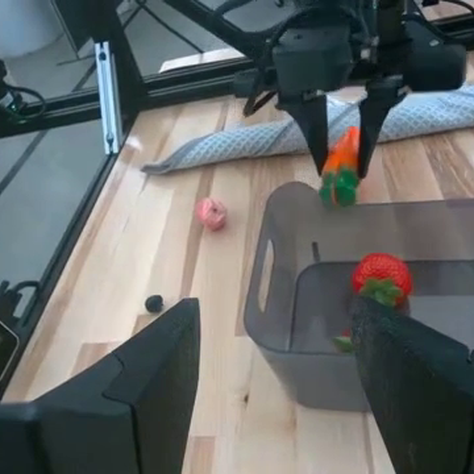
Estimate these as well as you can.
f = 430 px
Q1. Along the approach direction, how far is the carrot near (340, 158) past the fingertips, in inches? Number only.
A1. 10.7

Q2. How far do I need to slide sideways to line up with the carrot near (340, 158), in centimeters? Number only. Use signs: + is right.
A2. 7.9

